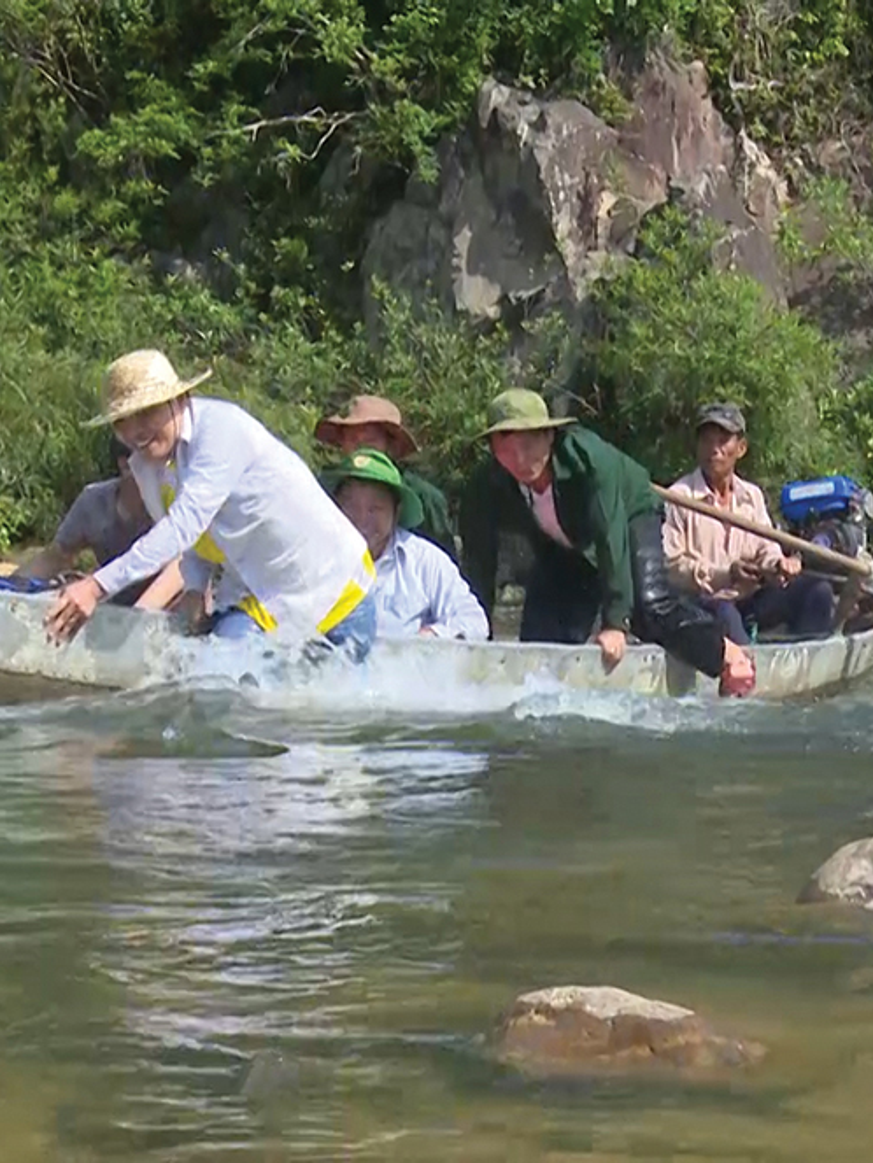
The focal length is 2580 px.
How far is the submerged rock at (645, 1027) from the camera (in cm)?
368.0
